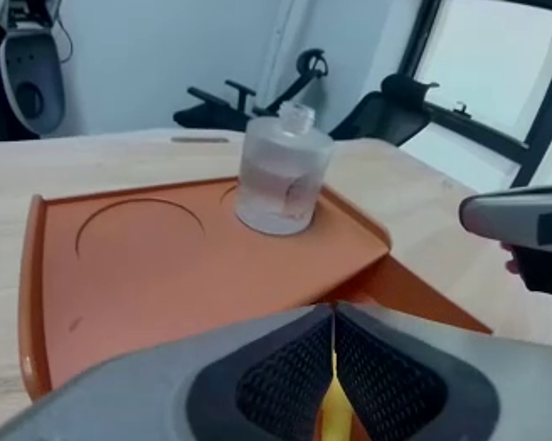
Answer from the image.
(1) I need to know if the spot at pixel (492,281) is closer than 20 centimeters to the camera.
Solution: no
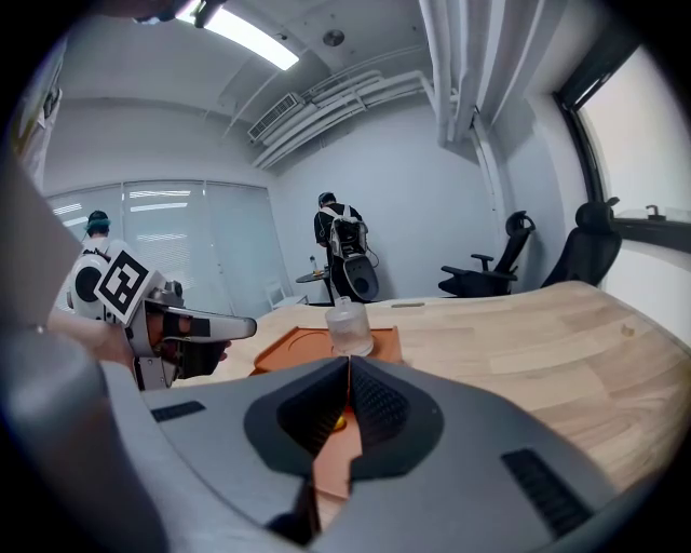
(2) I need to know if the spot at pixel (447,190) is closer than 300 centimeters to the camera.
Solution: yes
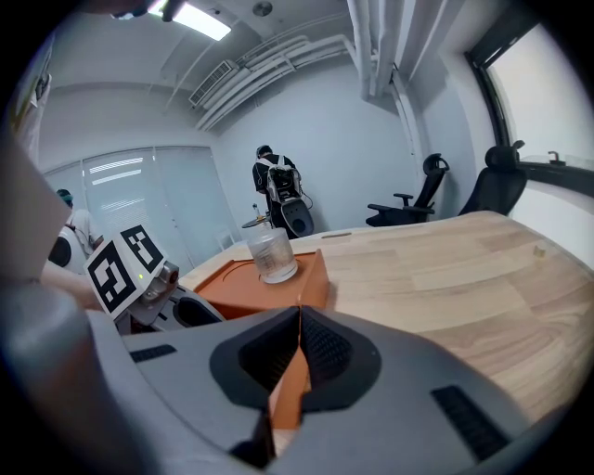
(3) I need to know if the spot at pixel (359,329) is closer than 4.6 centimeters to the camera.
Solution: no
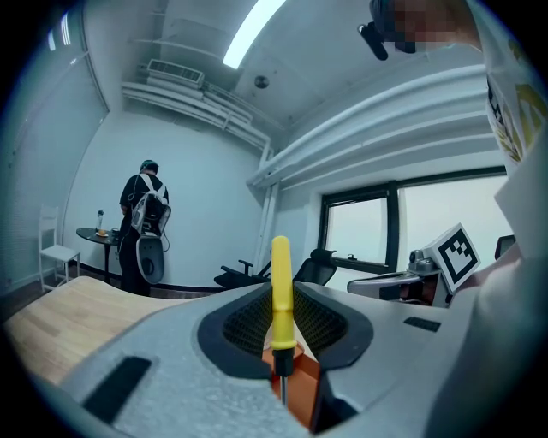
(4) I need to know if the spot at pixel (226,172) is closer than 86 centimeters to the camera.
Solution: no
